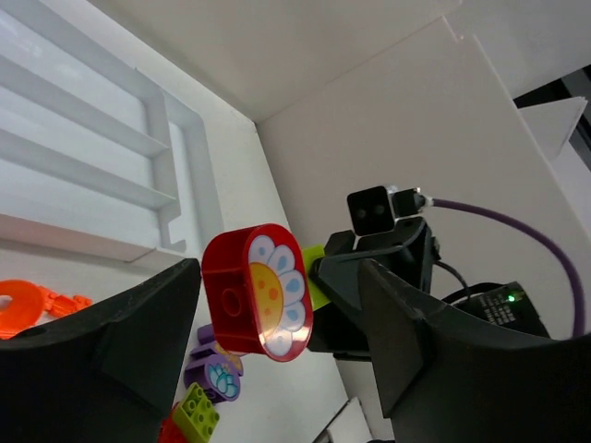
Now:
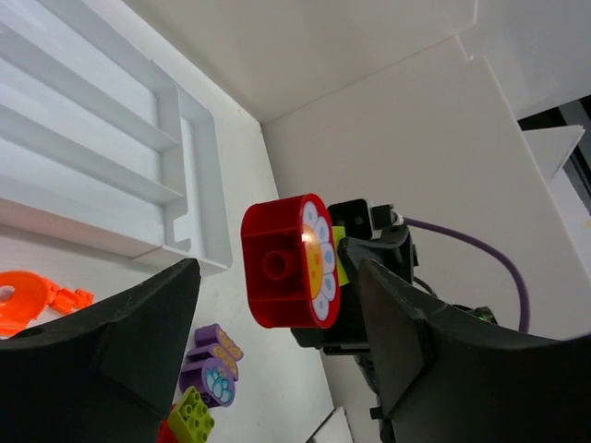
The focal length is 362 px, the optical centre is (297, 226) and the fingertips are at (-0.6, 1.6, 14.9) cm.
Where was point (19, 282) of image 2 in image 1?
[16, 292]
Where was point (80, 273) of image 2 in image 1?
[77, 280]
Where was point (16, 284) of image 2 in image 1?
[13, 294]
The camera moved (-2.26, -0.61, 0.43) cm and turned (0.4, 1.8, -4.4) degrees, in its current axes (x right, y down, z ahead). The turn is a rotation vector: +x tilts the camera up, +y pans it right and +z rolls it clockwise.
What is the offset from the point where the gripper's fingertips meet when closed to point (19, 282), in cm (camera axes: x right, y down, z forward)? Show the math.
In image 1: (16, 292)
Lens distortion: small
Corrected for the turn = (16, 292) rotated by (-0.4, -1.8, 4.4) degrees = (-8, 274)
Shift in x = -8 - 19 = -27 px
Pixels from centre = -8 - 297 = -305 px
Depth = (focal length · move right - pixels from centre · move ahead) / shift = (362 · (-2.26) - (-305) · 0.43) / (-27) = (-818.12 - (-131.15)) / (-27) = -686.97 / (-27) = 25.4 cm
Right of the camera ≈ -19.7 cm
Down from the camera ≈ 4.0 cm
From the fingertips = (right, down, depth) - fingertips = (-19.7, 4.0, 25.4) - (-0.6, 1.6, 14.9) = (-19.1, 2.4, 10.5) cm
Between the fingers? no
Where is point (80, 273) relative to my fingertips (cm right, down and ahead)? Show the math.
In image 1: (77, 280)
Lens distortion: small
Corrected for the turn = (77, 280) rotated by (-0.4, -1.8, 4.4) degrees = (57, 266)
Shift in x = 57 - 80 = -23 px
Pixels from centre = 57 - 297 = -240 px
Depth = (focal length · move right - pixels from centre · move ahead) / shift = (362 · (-2.26) - (-240) · 0.43) / (-23) = (-818.12 - (-103.2)) / (-23) = -714.92 / (-23) = 31.1 cm
Right of the camera ≈ -18.8 cm
Down from the camera ≈ 4.1 cm
From the fingertips = (right, down, depth) - fingertips = (-18.8, 4.1, 31.1) - (-0.6, 1.6, 14.9) = (-18.2, 2.5, 16.2) cm
Between the fingers? no
